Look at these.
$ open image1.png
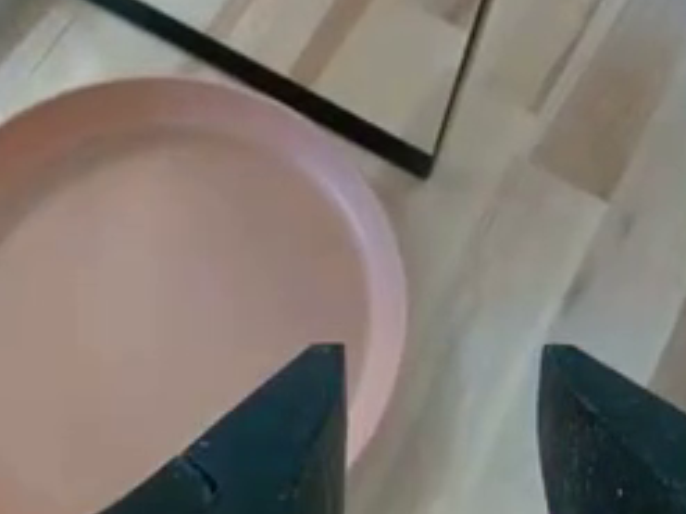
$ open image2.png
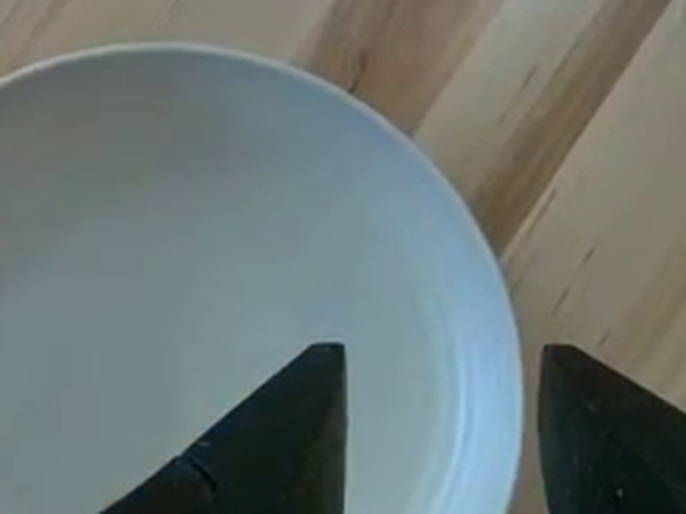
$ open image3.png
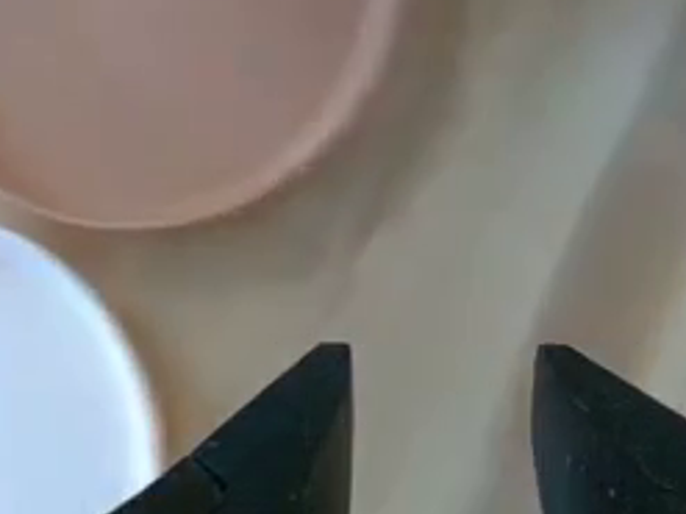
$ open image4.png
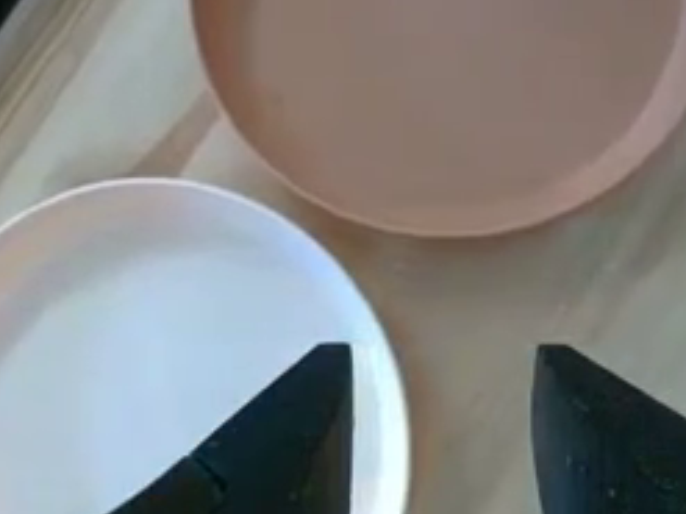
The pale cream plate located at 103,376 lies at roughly 33.7 centimetres from the camera.
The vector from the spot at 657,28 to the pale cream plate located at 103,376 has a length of 23.6 centimetres.
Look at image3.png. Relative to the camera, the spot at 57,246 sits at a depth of 33.4 centimetres.
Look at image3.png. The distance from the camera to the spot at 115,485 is 32.4 centimetres.
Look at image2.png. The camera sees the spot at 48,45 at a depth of 27.3 centimetres.
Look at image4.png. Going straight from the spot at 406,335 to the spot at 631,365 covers 7.8 centimetres.
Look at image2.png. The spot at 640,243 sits 28.6 centimetres from the camera.
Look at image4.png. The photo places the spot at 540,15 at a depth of 32.0 centimetres.
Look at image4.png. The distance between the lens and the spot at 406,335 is 32.1 centimetres.
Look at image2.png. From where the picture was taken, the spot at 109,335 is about 27.7 centimetres away.
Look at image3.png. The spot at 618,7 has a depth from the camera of 32.1 centimetres.
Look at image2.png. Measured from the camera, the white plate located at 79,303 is 27.6 centimetres away.
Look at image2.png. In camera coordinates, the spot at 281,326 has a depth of 28.0 centimetres.
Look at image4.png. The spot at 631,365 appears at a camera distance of 30.7 centimetres.
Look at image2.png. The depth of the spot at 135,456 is 27.9 centimetres.
